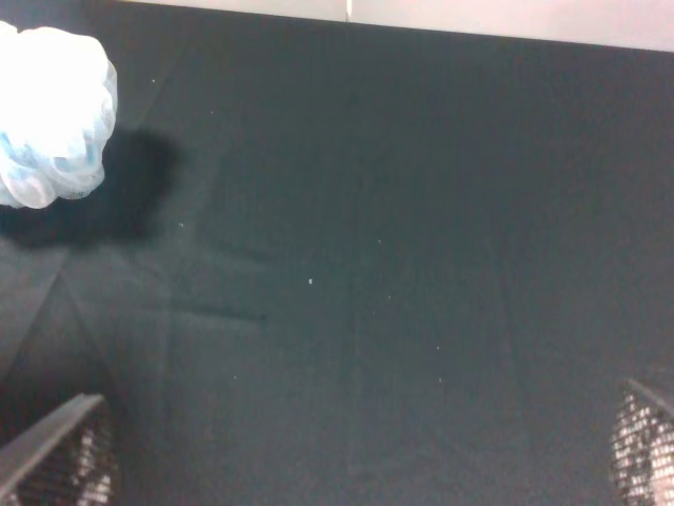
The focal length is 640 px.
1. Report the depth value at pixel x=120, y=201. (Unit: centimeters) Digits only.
48.7
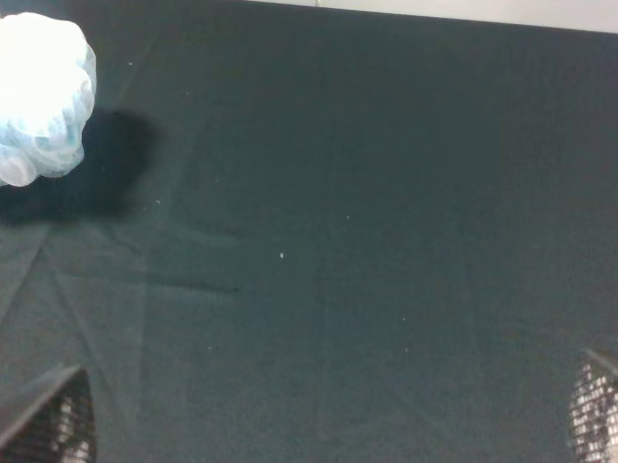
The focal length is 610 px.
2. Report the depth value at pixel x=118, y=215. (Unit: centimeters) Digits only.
46.4
